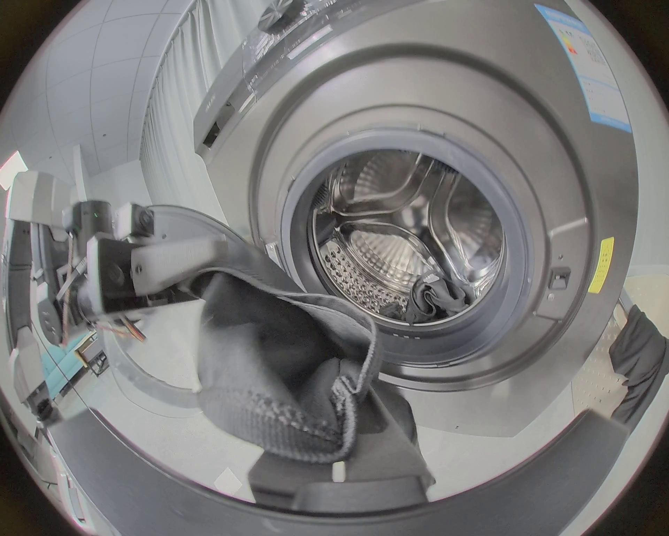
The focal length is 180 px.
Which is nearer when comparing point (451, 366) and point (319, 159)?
point (319, 159)

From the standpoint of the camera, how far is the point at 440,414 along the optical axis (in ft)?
0.983

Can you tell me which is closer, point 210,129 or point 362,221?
point 210,129

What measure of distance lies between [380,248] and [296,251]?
0.329 meters

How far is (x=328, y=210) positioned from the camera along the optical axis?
1.816 feet

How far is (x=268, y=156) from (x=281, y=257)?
16.1 cm

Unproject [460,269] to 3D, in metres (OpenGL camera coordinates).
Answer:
(0.340, -0.007, -0.436)

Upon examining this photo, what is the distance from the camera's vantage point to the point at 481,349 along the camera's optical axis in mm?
181

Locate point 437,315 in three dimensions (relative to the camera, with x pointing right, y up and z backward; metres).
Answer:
(0.185, -0.088, -0.296)

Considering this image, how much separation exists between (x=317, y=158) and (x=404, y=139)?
92mm

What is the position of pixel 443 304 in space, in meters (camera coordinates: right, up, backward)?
(0.181, -0.063, -0.275)

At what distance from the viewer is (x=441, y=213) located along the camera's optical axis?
1.287ft

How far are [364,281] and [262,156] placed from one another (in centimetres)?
44.4

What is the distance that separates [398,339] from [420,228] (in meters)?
0.283

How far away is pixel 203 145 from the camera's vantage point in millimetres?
252

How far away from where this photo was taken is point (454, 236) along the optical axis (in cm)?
40.5

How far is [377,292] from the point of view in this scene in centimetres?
55.1

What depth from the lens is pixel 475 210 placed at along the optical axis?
35.6 centimetres

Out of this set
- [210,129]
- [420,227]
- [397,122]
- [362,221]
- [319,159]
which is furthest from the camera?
[362,221]

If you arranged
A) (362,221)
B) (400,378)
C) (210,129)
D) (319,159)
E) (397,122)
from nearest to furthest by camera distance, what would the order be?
1. (397,122)
2. (319,159)
3. (210,129)
4. (400,378)
5. (362,221)

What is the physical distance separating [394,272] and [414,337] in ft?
0.905

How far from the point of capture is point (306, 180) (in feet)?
0.652

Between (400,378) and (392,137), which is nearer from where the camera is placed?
(392,137)
